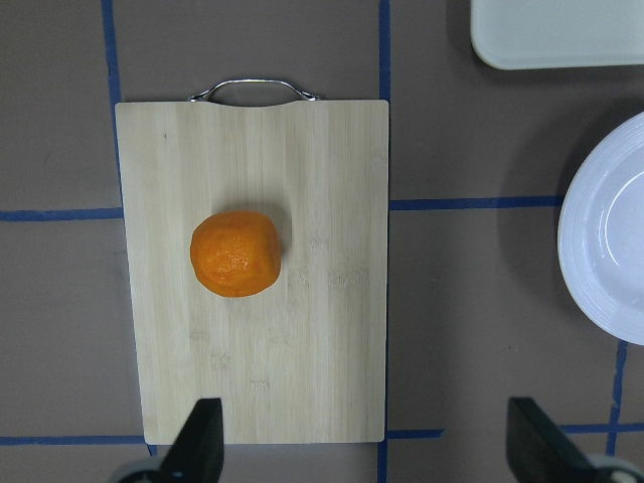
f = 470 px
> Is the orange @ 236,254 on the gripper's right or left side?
Left.
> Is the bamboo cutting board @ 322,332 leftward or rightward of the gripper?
Left.
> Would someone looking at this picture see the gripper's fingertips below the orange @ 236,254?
Yes.
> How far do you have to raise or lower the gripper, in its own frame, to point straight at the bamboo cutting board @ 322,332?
Down: 5.8 cm.
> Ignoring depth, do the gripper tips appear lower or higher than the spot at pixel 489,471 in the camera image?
Higher.
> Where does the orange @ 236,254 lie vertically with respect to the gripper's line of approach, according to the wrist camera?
Up: 2.7 cm.
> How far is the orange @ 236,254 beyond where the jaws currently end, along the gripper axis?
20.6 cm.
